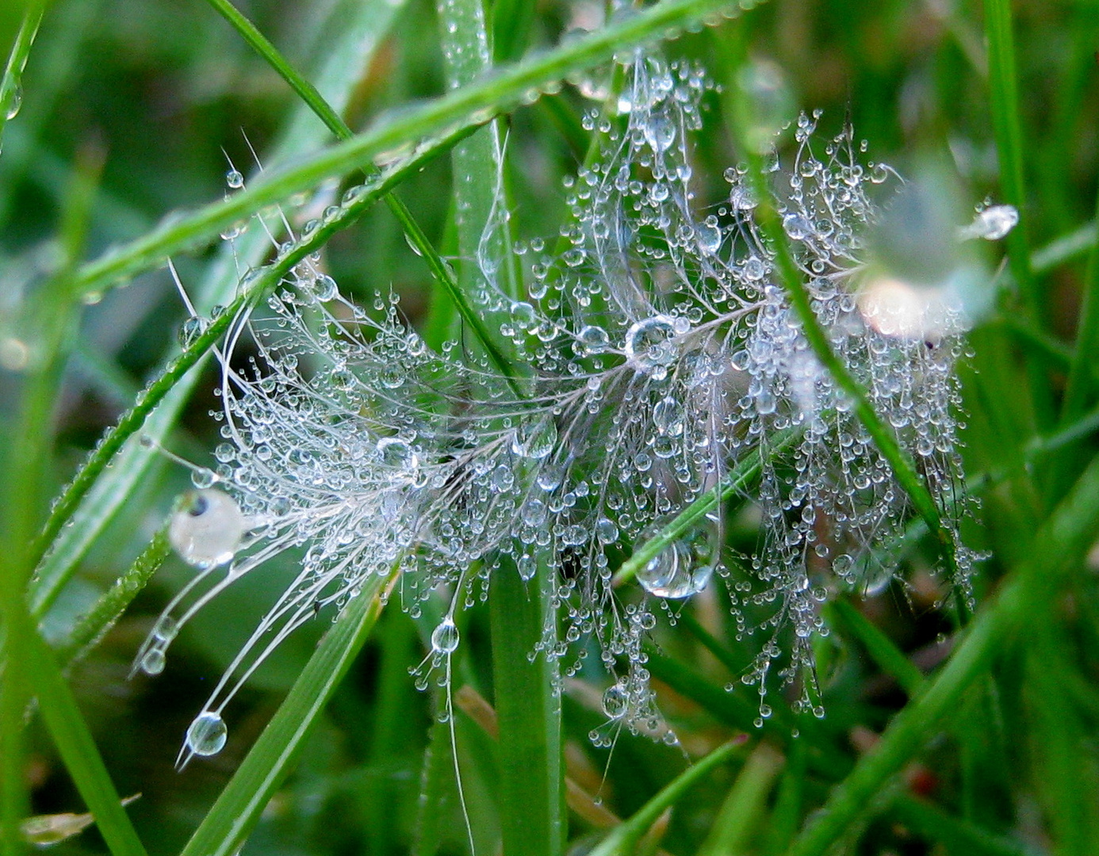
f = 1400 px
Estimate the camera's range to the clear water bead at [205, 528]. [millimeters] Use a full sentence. From where the picture was taken, the clear water bead at [205, 528] is about 66 mm away.
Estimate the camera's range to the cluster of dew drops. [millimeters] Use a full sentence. From where the picture was taken, the cluster of dew drops is about 72 mm away.
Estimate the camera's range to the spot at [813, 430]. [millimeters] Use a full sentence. From where the picture was taken, the spot at [813, 430] is about 70 mm away.
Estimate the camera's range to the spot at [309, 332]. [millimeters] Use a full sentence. From where the picture was taken, the spot at [309, 332] is about 76 mm away.
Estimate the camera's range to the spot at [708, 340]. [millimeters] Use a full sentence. From where the picture was taken, the spot at [708, 340] is about 72 mm away.
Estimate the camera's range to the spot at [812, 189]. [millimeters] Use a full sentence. From where the picture was taken, the spot at [812, 189] is about 78 mm away.
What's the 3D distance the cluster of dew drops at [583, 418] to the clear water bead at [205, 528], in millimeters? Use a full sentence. The actual distance between the cluster of dew drops at [583, 418] and the clear water bead at [205, 528] is close to 20 mm.
